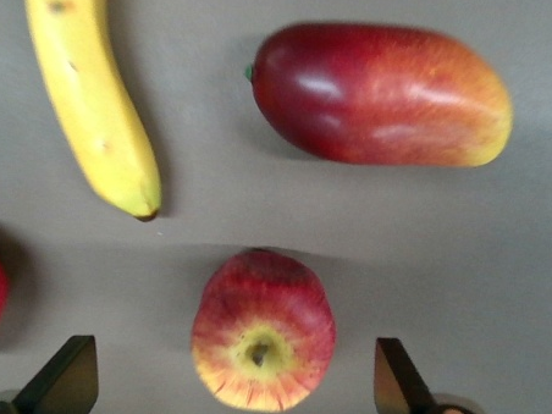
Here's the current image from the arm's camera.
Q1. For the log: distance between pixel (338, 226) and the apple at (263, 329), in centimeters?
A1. Straight line: 8.0 centimeters.

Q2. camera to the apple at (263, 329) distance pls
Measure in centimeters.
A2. Approximately 20.8 centimeters.

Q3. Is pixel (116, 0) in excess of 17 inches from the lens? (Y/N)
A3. N

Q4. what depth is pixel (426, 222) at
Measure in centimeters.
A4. 26.2 centimeters or so.

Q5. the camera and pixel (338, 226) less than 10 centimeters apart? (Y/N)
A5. N

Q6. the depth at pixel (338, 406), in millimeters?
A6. Depth: 283 millimeters.

